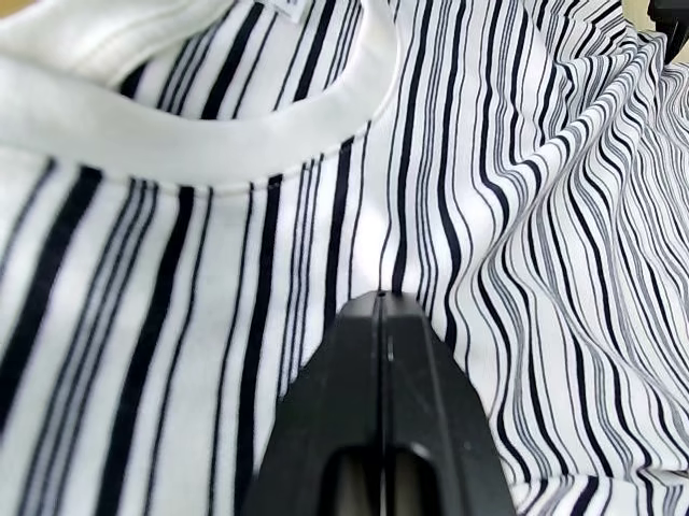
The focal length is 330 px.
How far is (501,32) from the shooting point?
0.176 m

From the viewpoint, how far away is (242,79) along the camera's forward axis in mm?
104

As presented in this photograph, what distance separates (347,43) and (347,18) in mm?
10

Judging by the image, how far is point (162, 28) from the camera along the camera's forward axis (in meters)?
0.099

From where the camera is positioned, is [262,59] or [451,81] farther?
[451,81]

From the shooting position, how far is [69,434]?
8.9 cm

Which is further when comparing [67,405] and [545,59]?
[545,59]

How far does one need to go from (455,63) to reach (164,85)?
0.414ft

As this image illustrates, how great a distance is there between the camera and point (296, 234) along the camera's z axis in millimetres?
99

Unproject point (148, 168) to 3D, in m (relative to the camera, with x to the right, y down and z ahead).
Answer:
(-0.060, -0.032, 0.096)

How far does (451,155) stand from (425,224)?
4.8 cm

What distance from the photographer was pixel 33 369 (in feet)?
0.278

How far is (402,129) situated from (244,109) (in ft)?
0.190

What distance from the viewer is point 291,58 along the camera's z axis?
0.111m

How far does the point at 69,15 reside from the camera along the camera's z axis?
0.091 metres

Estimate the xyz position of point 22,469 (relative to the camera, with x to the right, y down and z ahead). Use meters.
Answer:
(-0.088, 0.051, 0.084)

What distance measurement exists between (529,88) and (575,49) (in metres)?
0.033

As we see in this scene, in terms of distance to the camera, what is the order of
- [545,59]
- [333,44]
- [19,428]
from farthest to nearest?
[545,59] → [333,44] → [19,428]

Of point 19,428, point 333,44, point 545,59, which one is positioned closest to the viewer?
point 19,428

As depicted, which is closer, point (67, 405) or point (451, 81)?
point (67, 405)

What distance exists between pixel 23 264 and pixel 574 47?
25.0cm

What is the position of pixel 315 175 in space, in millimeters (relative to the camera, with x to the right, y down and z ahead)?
(-12, -32, 104)

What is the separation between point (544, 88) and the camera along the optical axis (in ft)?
0.582
